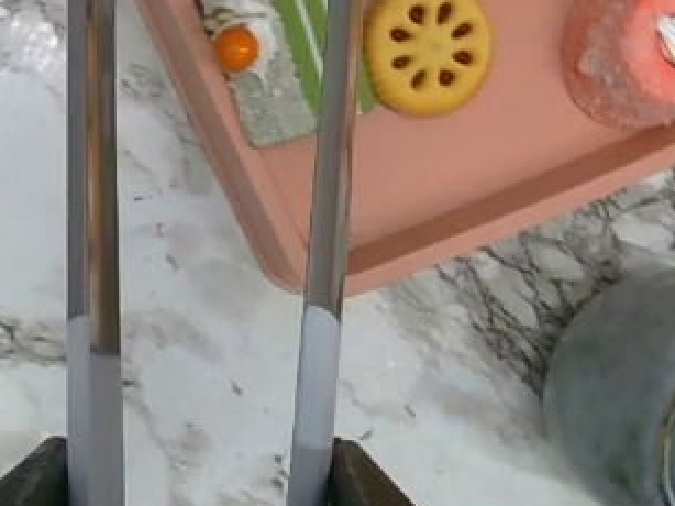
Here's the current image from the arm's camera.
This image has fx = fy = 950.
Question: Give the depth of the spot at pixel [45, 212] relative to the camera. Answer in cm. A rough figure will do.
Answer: 33 cm

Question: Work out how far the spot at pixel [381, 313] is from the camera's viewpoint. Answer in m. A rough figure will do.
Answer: 0.37 m

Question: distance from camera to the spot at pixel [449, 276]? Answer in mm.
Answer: 372 mm

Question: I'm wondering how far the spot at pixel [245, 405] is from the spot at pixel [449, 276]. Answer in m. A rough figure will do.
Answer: 0.09 m

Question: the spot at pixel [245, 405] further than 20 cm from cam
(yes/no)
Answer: Yes

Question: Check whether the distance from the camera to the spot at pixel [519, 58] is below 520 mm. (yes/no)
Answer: Yes

